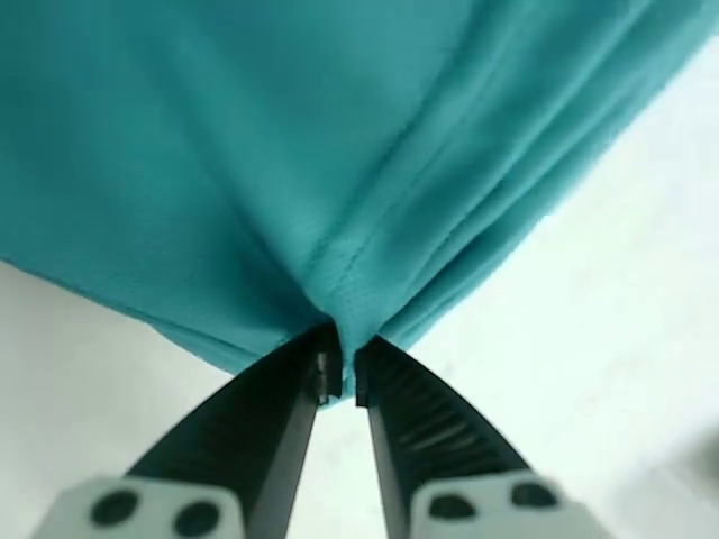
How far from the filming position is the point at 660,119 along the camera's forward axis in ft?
0.388

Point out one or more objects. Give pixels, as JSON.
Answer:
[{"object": "teal shirt", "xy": [281, 168]}]

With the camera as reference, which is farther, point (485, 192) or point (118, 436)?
point (118, 436)

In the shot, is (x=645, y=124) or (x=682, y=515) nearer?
(x=645, y=124)

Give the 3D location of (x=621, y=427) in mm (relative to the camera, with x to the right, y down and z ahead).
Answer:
(83, 52, 168)

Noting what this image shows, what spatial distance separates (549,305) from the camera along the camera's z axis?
14.6cm

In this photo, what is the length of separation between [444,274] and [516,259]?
20 mm

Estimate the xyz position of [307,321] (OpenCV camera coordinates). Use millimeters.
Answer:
(-18, 15, 144)

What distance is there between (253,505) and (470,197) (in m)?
0.086

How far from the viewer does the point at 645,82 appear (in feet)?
0.375

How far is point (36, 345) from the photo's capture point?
6.58 inches

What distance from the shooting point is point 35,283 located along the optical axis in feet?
0.507

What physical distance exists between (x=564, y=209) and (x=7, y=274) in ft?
0.532

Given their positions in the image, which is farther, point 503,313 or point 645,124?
point 503,313

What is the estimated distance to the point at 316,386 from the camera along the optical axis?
117 mm

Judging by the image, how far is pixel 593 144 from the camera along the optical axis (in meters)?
0.123

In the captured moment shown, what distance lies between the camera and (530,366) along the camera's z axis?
0.158 metres
